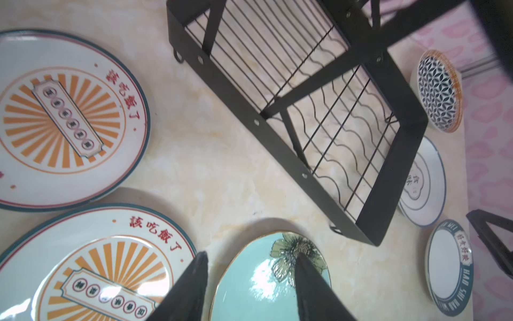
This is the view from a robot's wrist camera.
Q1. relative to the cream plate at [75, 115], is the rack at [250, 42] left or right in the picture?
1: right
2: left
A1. 1

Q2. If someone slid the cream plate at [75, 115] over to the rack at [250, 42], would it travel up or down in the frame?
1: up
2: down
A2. 1

